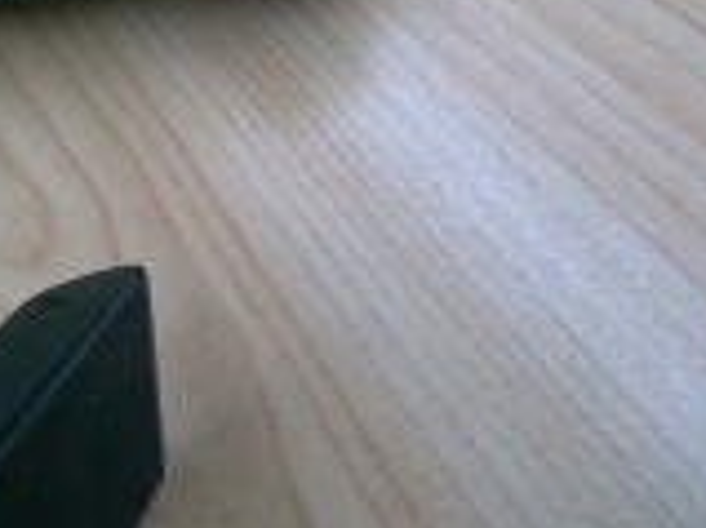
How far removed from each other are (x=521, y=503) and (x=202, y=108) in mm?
65

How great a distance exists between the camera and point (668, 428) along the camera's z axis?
0.103m

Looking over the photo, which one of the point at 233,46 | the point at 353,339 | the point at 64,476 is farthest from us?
the point at 233,46

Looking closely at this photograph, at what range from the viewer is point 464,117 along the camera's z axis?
0.124m

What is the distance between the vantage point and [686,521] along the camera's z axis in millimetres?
99

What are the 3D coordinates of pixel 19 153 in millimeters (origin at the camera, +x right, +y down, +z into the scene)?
(-42, -14, 126)

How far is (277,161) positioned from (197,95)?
0.016m

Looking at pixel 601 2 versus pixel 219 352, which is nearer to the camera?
pixel 219 352

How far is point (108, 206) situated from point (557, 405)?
5.9 cm

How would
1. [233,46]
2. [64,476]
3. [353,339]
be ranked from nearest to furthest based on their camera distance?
1. [64,476]
2. [353,339]
3. [233,46]

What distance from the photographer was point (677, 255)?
0.113 m

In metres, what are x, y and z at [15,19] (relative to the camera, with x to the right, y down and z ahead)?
(-0.046, -0.034, 0.137)

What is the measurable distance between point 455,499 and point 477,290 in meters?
0.025

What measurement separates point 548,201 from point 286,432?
42mm

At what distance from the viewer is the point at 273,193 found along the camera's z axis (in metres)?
0.121

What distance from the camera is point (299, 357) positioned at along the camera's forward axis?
0.362ft

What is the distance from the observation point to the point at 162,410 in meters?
0.109

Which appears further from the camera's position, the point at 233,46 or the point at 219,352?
the point at 233,46

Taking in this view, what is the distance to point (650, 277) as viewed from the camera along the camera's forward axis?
0.112 m

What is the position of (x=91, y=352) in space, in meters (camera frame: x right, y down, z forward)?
(-0.020, 0.007, 0.076)

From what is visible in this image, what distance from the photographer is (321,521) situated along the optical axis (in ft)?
0.333

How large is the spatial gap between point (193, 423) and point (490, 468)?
33 mm
